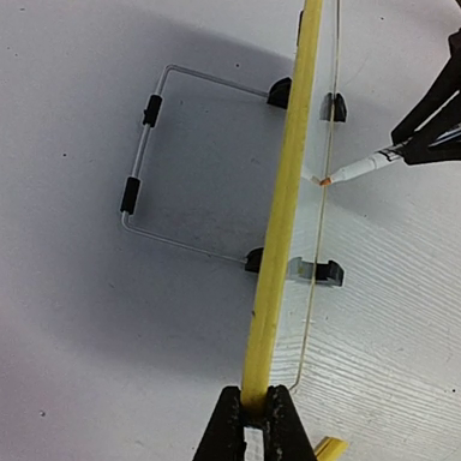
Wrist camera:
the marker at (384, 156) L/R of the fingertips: right
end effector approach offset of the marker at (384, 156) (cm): 16
